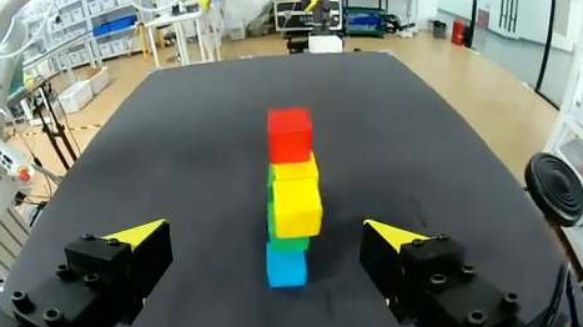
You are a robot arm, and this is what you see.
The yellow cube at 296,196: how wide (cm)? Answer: Approx. 3.0 centimeters
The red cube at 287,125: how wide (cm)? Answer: Approx. 3.0 centimeters
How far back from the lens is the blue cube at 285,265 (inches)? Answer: Approx. 7.4 inches
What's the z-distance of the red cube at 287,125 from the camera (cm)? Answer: Approx. 18.7 centimeters
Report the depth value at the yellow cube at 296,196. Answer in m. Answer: Approx. 0.171 meters
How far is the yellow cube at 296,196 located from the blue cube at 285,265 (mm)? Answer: Approx. 64 millimeters
